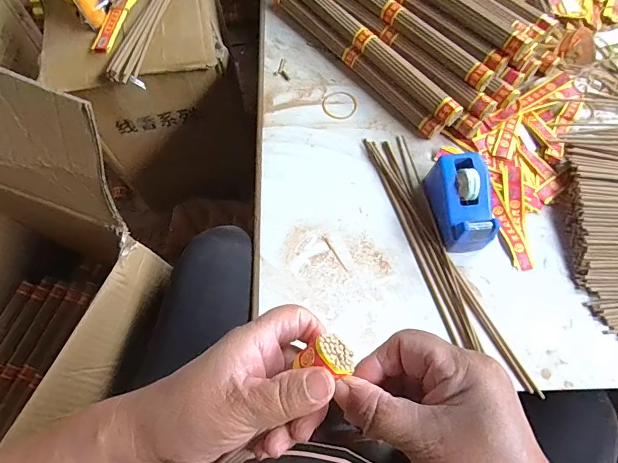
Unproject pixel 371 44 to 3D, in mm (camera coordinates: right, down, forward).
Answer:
(80, -240, 497)

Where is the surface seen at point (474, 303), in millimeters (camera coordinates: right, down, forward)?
(175, 75, 408)

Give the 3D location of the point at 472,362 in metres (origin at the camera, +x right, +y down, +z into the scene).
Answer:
(0.078, 0.063, 0.186)

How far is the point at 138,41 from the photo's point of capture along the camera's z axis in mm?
576

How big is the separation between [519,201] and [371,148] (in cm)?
18.3

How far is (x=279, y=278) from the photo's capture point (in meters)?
0.419

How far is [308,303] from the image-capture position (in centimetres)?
40.9

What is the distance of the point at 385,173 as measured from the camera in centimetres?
46.9

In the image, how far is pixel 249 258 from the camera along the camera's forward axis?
431 millimetres

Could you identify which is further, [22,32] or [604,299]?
[22,32]

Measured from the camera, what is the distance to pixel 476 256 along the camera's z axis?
436 mm

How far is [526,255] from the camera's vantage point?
43.3 cm

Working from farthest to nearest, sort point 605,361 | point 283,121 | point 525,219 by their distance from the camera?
point 283,121 → point 525,219 → point 605,361

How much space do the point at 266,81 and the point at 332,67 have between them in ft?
0.304

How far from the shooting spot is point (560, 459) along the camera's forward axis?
0.388 meters

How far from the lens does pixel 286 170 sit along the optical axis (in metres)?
0.470

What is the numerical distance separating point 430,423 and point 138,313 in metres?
0.387

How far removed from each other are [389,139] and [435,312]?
0.221 m

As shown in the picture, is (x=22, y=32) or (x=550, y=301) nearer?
(x=550, y=301)

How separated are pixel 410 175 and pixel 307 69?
209 mm

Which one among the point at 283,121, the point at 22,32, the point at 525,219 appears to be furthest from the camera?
the point at 22,32

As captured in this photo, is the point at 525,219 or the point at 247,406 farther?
the point at 525,219

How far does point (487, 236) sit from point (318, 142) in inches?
8.91
